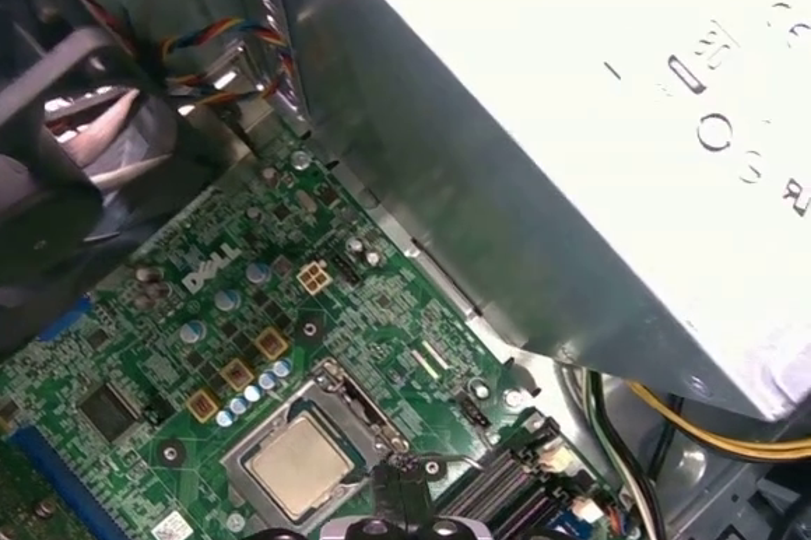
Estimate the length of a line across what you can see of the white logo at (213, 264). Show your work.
Physical size ≈ 2.5 cm
Opposite edges: (187, 287), (233, 248)
Size in the image = √((233 − 187)² + (287 − 248)²) = 60 px
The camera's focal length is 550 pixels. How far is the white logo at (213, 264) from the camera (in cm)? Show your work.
Depth = focal length × physical size / size in the image = 550 × 2.5 / 60 = 22.9 cm
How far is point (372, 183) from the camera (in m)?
0.23
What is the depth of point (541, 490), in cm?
22.0
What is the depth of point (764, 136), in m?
0.09
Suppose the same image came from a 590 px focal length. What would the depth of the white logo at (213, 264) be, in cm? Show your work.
Depth = focal length × physical size / size in the image = 590 × 2.5 / 60 = 24.6 cm
